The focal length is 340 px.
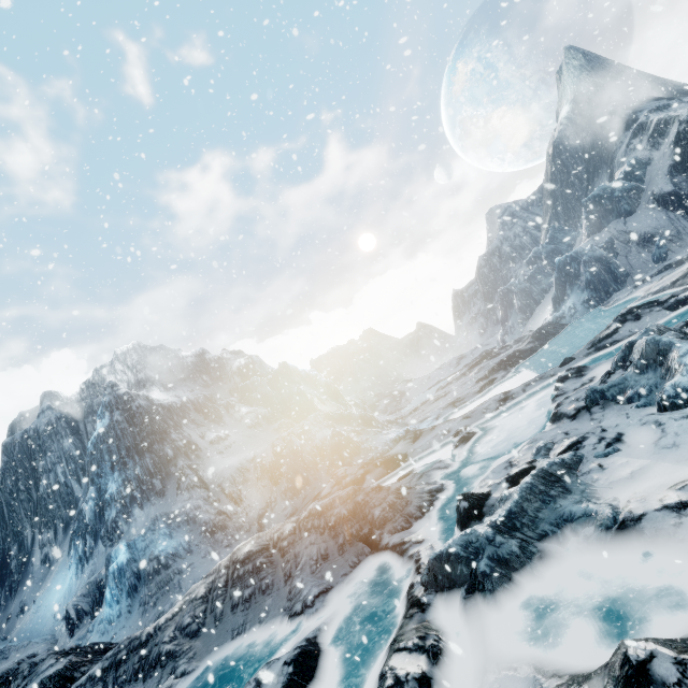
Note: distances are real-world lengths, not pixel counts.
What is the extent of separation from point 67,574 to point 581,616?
38577 mm

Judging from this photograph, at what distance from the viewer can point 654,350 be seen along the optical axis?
8.44m

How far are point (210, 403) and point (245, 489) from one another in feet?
62.2

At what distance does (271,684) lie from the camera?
5.96m

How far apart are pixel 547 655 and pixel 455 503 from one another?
6.00 meters

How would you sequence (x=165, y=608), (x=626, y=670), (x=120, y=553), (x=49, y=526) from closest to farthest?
(x=626, y=670)
(x=165, y=608)
(x=120, y=553)
(x=49, y=526)

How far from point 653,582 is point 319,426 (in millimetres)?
24256

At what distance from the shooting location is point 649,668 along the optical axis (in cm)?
272

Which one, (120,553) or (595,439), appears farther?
(120,553)

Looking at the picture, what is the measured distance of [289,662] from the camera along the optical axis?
617cm

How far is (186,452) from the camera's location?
107 feet

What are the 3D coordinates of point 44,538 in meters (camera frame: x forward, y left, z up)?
(32.88, 28.61, -18.54)

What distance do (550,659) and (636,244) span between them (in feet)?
134

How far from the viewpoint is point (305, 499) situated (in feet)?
75.2

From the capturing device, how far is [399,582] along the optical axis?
24.8 ft

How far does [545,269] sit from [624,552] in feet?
176

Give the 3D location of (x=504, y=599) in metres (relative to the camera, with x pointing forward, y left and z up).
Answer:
(5.16, -2.41, -3.83)

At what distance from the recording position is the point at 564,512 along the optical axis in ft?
19.5

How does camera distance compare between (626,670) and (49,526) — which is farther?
(49,526)

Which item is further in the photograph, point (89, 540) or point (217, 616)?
point (89, 540)

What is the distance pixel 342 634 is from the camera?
702 centimetres

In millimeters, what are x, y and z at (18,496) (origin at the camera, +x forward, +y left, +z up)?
(35375, 33440, -15642)

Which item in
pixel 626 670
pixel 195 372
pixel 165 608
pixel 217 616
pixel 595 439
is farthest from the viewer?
pixel 195 372
